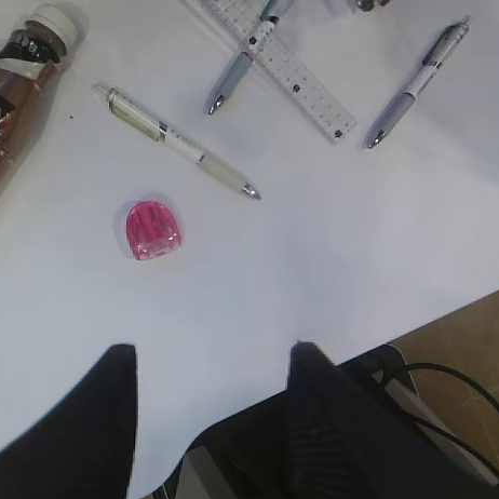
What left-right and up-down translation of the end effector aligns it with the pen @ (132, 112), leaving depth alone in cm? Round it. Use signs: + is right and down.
[-6, -2]

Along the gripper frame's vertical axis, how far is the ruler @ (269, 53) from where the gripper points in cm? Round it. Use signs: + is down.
-6

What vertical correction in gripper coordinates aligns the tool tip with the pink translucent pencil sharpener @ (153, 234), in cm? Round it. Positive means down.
6

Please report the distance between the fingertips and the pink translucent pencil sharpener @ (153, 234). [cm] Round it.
27

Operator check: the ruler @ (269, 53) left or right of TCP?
right

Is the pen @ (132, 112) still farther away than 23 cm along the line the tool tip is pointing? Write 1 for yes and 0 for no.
1

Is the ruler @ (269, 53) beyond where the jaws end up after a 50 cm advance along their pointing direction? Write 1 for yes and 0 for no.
0

